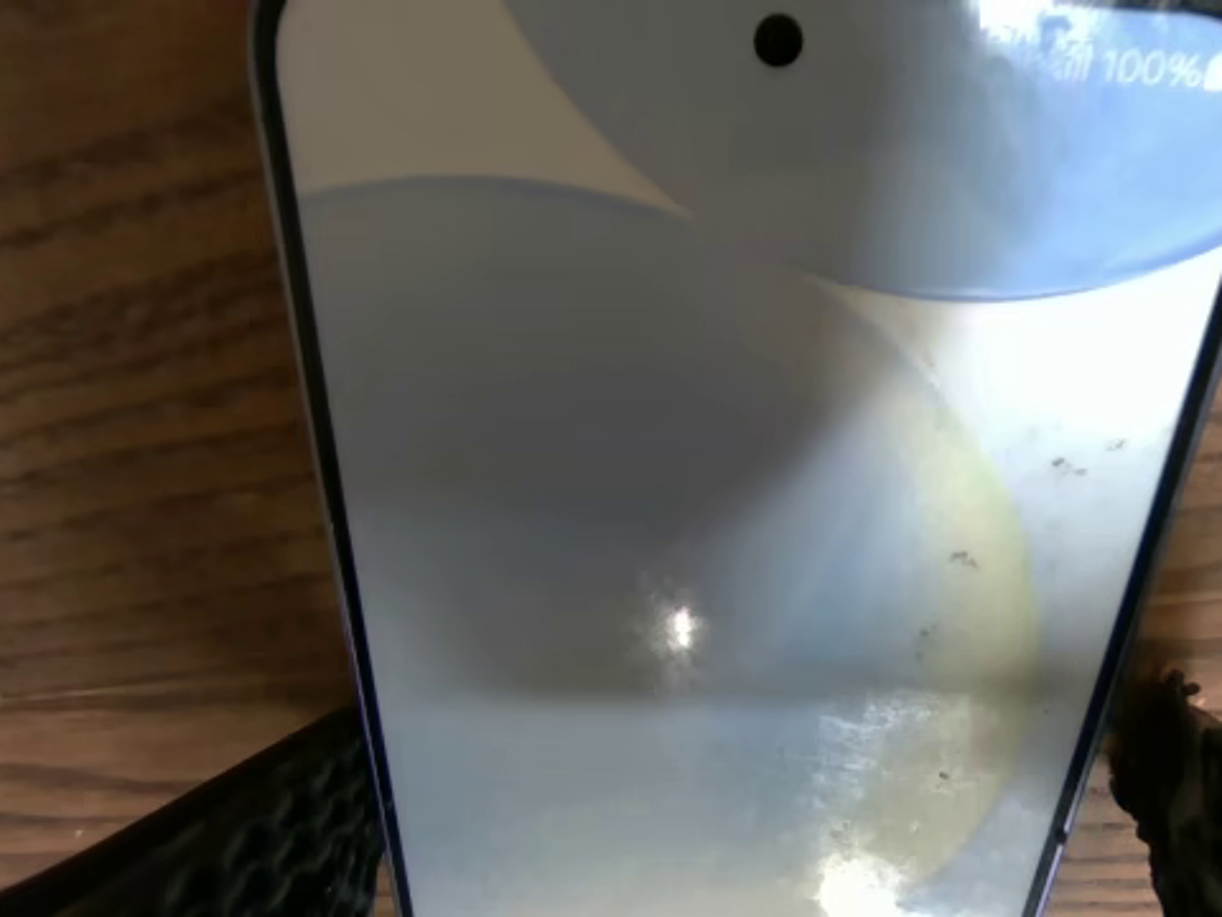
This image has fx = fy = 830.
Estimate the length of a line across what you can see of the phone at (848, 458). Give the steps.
True size ≈ 8.2 cm
Endpoints: (316, 458), (1187, 458)
Apparent size = 1187 − 316 = 871 px
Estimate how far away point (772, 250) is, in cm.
6.8
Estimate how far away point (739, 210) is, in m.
0.07
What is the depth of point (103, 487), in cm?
8.3
